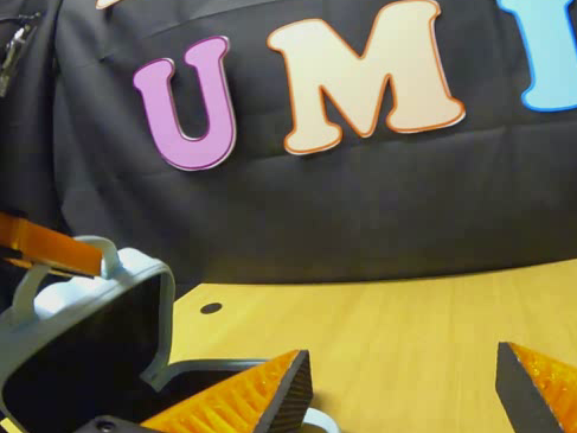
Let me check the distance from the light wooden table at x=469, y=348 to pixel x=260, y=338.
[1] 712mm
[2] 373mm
2
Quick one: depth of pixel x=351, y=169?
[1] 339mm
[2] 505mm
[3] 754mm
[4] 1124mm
3
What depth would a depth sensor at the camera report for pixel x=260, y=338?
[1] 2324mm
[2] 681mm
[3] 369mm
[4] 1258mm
2
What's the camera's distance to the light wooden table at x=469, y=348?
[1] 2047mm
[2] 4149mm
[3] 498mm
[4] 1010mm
3
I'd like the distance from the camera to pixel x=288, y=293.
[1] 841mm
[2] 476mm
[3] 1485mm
1
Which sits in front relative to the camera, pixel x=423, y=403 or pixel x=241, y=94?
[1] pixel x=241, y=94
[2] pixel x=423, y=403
2
